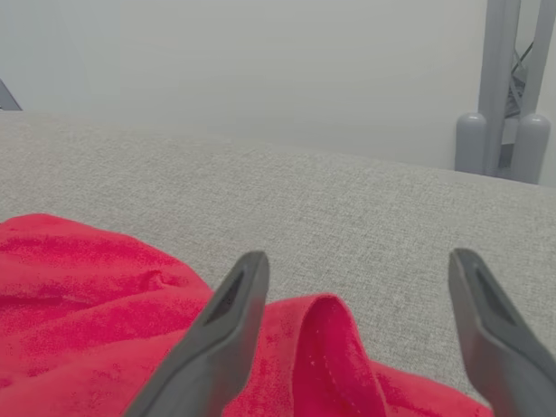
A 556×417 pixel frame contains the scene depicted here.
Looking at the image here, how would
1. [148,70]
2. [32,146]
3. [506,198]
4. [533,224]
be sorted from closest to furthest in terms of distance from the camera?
[533,224] → [506,198] → [32,146] → [148,70]

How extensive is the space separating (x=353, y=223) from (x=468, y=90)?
1.155 feet

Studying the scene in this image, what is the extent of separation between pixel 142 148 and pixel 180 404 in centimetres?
35.0

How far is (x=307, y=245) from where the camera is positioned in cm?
25.3

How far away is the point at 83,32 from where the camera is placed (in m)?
0.766

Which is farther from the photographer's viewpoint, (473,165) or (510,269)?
(473,165)

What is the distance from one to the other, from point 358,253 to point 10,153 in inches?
13.48

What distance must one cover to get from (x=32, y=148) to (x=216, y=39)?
0.314 meters

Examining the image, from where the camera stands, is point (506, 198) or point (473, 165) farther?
point (473, 165)

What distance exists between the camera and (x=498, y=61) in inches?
18.96

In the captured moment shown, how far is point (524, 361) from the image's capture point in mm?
67

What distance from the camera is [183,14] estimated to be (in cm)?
64.6

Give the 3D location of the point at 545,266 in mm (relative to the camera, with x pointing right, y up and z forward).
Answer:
(138, -30, 211)

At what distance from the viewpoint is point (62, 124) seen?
474 millimetres

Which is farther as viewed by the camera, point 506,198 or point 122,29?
point 122,29

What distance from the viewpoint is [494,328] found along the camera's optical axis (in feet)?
0.242

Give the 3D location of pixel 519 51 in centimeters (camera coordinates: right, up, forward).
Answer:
(26.8, 17.8, 46.6)

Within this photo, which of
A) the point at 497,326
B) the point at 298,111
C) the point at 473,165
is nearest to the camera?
the point at 497,326

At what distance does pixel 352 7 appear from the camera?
522 millimetres

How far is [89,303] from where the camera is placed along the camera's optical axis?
0.709 feet

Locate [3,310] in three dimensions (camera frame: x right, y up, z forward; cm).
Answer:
(-13.0, -4.9, 23.1)

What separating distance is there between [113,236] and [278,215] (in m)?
0.094

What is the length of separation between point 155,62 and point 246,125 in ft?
0.550
